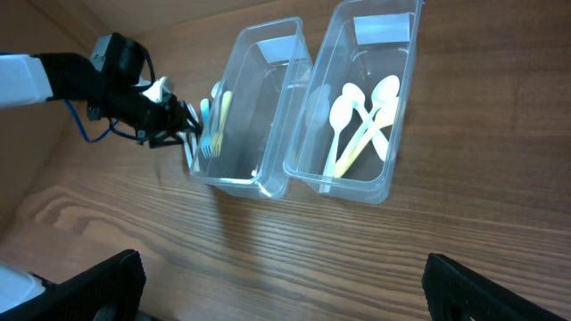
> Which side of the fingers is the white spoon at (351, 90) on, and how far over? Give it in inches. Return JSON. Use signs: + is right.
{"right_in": 4.5}
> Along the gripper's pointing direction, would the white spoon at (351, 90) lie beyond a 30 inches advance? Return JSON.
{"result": false}
